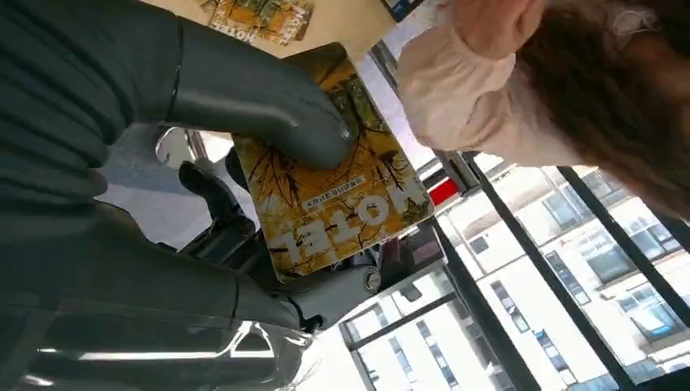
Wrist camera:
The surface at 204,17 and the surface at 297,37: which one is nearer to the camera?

the surface at 204,17

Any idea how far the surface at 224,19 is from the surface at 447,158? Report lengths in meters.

0.745 meters

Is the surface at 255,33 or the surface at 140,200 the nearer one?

the surface at 255,33

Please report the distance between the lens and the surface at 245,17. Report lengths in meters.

0.405 meters

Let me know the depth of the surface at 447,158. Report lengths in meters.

0.999 meters

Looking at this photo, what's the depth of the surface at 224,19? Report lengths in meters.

0.395 meters

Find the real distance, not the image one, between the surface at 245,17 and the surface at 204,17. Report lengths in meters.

0.045 meters

